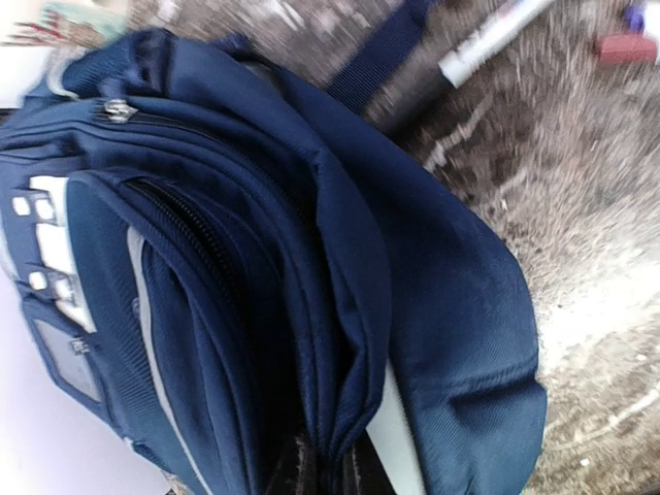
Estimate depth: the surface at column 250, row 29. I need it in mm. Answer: roughly 190 millimetres
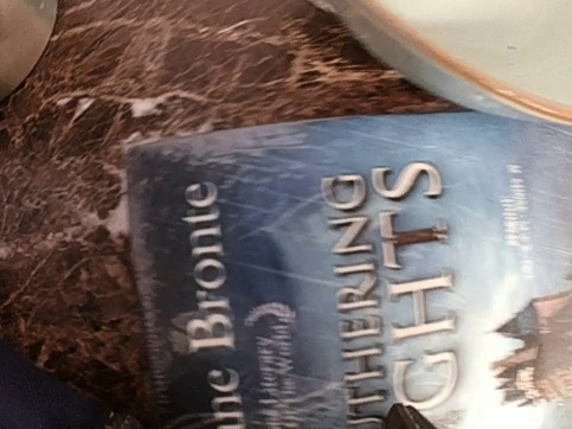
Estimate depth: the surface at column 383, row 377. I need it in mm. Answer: roughly 100 millimetres
